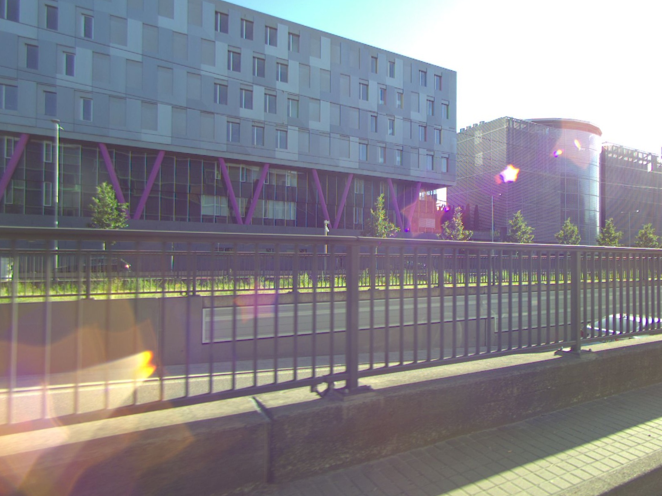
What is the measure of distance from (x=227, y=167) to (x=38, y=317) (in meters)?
45.5

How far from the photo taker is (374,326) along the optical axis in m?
11.9

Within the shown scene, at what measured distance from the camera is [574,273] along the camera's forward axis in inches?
151

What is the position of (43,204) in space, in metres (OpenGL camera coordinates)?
(-25.84, 3.74, -39.98)

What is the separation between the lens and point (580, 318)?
3937 millimetres

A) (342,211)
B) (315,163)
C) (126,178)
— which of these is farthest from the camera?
(342,211)

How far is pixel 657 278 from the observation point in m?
4.59

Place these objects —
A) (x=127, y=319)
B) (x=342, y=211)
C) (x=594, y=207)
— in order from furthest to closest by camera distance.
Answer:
(x=594, y=207)
(x=342, y=211)
(x=127, y=319)

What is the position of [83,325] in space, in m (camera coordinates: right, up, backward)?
(-5.02, -1.52, -8.95)

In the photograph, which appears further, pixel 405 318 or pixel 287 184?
pixel 287 184

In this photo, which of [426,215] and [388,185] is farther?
[426,215]

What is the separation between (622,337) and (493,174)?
2632 inches

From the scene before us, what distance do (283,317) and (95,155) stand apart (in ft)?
127

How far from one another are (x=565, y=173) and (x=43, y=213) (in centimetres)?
7422

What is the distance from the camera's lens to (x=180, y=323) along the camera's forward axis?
9.68m

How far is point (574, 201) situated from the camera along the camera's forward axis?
70956 millimetres

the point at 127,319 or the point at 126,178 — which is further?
the point at 126,178

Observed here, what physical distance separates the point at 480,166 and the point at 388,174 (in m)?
22.8

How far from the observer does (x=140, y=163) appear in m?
43.4

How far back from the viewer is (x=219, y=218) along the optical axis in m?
46.8

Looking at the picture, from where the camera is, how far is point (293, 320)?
10.8 metres

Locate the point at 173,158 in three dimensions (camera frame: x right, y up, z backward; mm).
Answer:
(-16211, 8839, -44685)

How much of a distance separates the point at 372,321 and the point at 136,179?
126 feet
